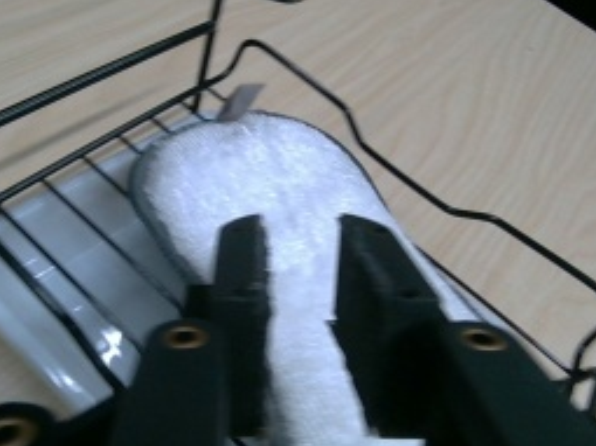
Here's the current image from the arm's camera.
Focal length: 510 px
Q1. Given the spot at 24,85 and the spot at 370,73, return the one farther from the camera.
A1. the spot at 370,73

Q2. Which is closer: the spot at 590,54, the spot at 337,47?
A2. the spot at 337,47

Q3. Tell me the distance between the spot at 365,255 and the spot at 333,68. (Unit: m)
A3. 0.257 m

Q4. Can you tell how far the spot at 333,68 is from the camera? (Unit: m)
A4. 0.325 m

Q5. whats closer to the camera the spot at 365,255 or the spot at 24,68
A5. the spot at 365,255

